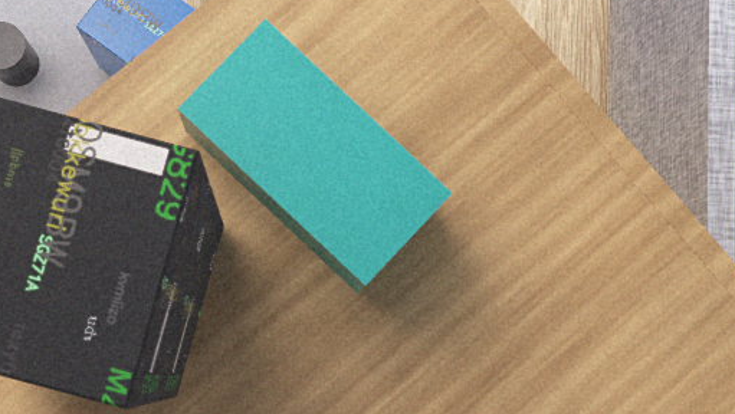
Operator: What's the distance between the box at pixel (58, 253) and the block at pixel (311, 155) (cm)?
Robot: The distance is about 17.4 cm.
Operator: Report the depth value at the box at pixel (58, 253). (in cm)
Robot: Maybe 38.4 cm.
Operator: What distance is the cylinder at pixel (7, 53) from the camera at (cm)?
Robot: That's 126.0 cm.
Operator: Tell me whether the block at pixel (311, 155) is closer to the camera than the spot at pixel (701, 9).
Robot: Yep
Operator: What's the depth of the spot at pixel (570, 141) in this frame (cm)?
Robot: Approximately 60.5 cm.
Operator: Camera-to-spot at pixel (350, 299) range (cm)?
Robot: I'd estimate 59.1 cm.
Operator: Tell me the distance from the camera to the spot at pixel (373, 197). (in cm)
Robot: 54.3 cm, roughly.
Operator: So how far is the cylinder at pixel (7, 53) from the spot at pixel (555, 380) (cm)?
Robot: Around 80.0 cm.
